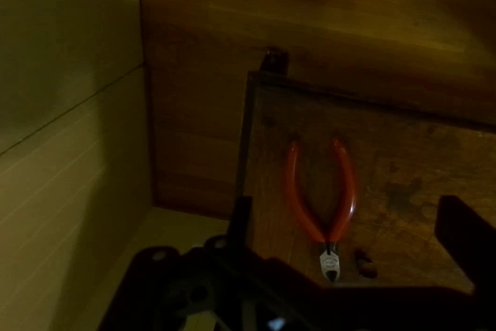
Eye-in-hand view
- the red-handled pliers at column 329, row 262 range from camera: 0.261 m
